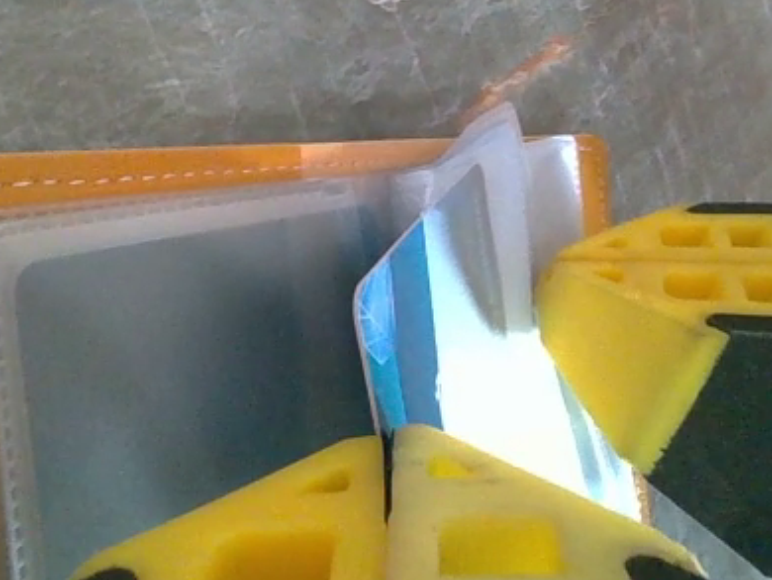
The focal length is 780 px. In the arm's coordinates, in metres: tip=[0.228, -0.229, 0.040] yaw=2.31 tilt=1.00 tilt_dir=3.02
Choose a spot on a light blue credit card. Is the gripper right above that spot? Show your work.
Light blue credit card: at (452, 351)
Spot straight below the gripper: (248, 442)
Gap right in the picture ≈ 0.036 m
Gap up in the picture ≈ 0.012 m
Picture right, in the arm's axes = (cos(yaw), sin(yaw)) = (cos(2.31), sin(2.31)) = (-0.674, 0.739)
Picture up, in the arm's axes = (-sin(yaw), cos(yaw)) = (-0.739, -0.674)
Move = gap right × picture right + gap up × picture up = 0.036 × (-0.674, 0.739) + 0.012 × (-0.739, -0.674) = (-0.033, 0.019) m
Goal = tip + move = (0.228, -0.229) + (-0.033, 0.019) = (0.195, -0.210) m
Length of the move = √((-0.033)² + 0.019²) = 0.038 m
Lined up (within 0.02 m)? 0.038 ≥ 0.02, so no
